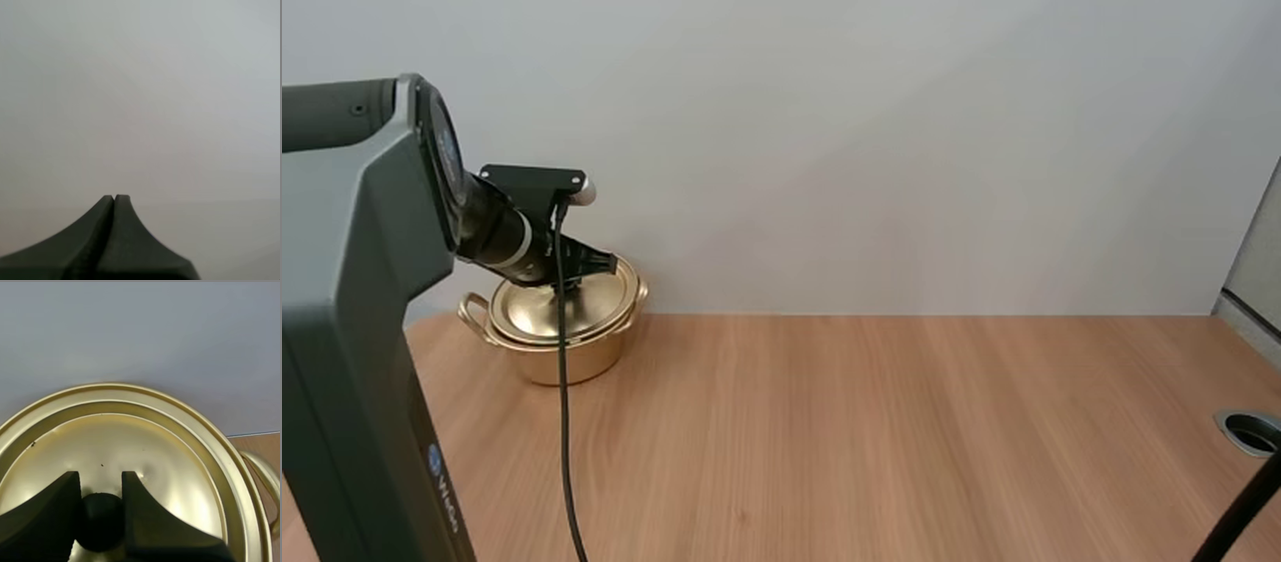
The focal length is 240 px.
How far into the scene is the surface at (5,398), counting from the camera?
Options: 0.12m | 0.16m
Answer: 0.16m
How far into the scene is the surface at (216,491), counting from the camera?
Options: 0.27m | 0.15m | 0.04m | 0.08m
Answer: 0.15m
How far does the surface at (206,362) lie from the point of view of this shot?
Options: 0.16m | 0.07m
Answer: 0.16m
